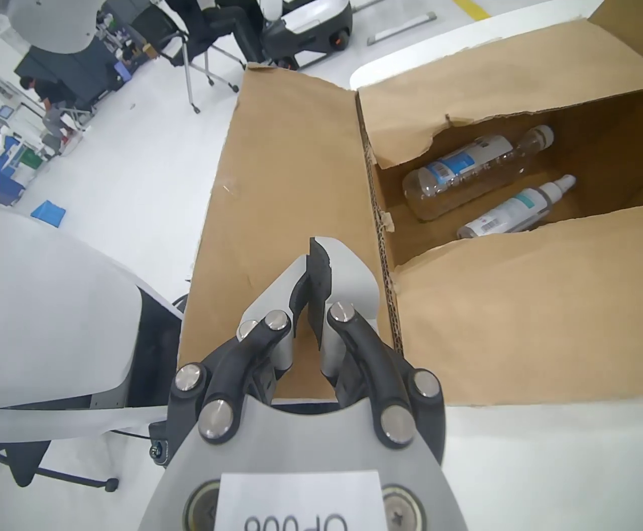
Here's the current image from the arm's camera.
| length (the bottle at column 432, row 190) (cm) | 18.8 |
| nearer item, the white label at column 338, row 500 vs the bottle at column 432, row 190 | white label |
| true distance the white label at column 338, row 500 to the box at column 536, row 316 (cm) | 14.2 |
